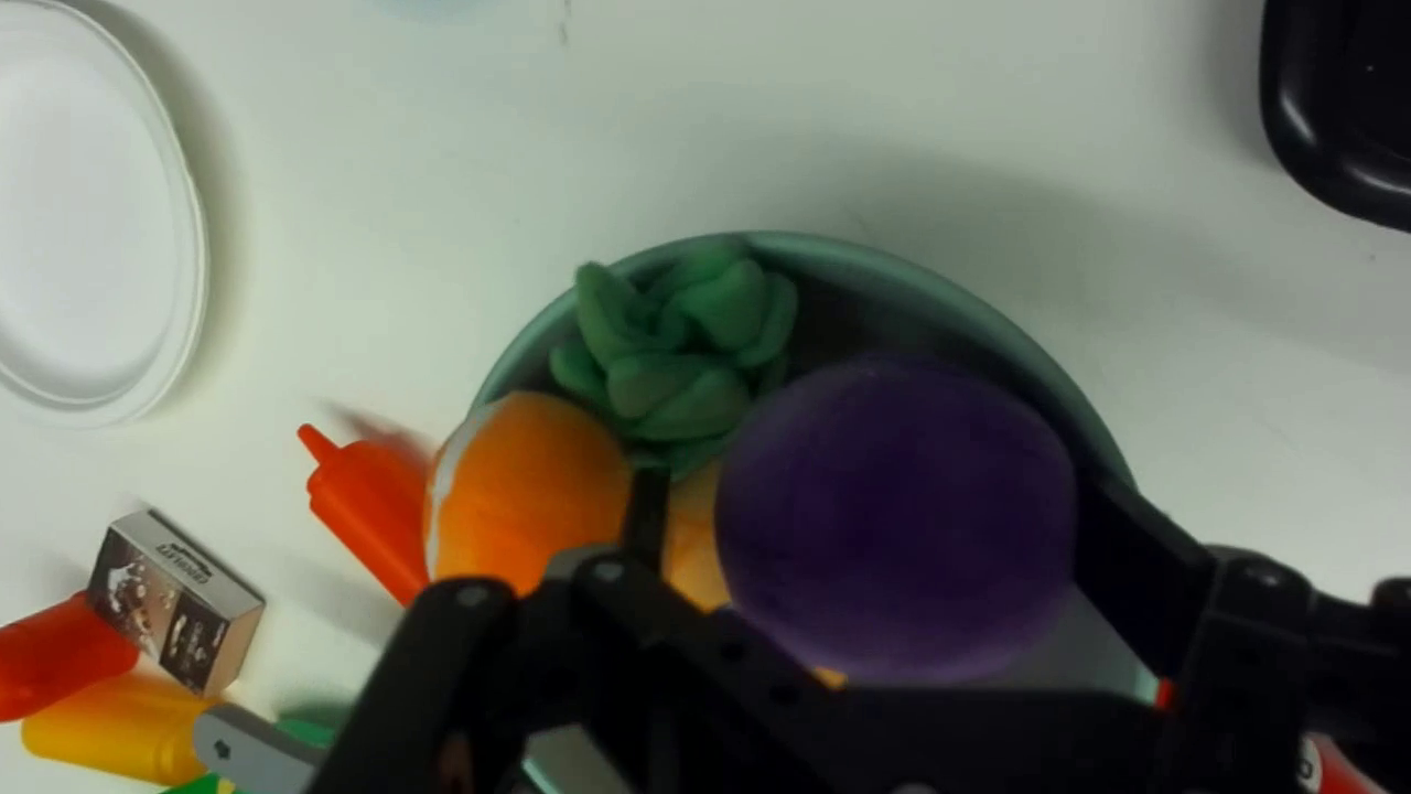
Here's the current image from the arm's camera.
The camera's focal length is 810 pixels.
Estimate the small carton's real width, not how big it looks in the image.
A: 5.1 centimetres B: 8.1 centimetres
A
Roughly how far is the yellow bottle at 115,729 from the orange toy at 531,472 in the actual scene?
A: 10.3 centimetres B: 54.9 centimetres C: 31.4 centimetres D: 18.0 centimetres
C
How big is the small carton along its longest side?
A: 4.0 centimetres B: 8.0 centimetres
B
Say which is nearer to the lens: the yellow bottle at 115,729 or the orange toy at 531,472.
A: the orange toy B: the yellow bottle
A
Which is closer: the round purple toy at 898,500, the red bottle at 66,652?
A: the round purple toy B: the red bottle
A
